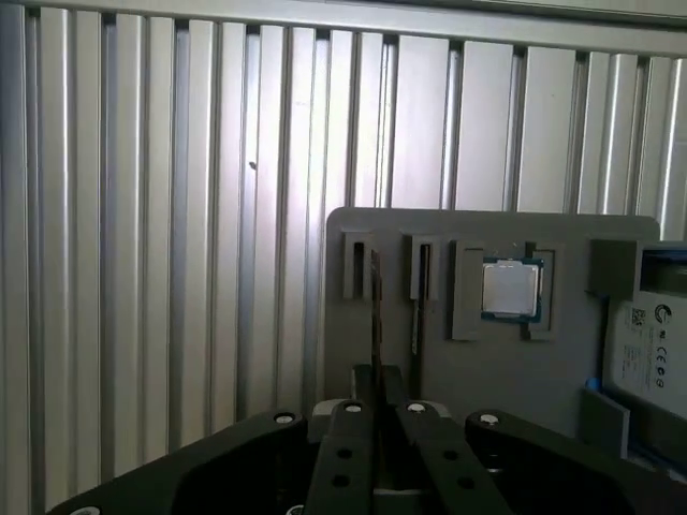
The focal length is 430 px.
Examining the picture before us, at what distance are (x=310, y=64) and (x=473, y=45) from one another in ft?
0.32

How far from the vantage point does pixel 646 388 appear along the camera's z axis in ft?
0.73

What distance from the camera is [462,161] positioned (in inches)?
9.98

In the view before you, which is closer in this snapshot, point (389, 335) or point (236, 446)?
point (236, 446)

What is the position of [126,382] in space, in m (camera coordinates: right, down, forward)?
(-0.129, 0.071, 0.250)

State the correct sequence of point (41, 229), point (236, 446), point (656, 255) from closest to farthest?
point (236, 446) → point (656, 255) → point (41, 229)

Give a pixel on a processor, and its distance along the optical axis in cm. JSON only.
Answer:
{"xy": [512, 287], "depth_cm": 24.5}

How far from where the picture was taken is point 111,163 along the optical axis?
24.0 centimetres

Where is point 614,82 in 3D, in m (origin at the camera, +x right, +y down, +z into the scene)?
(0.166, -0.111, 0.257)

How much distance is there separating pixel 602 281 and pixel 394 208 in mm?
128

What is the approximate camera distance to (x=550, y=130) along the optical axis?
0.26 m

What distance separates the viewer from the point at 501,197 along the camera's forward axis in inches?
10.10

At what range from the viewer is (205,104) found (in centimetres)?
24.1

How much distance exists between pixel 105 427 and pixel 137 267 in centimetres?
9.9

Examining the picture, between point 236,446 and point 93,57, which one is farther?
point 93,57

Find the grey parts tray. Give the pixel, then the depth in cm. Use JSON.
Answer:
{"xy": [494, 374], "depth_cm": 25.7}

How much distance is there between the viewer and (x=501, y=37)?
0.25m

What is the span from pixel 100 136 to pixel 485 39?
231 millimetres

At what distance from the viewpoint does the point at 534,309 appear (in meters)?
0.24
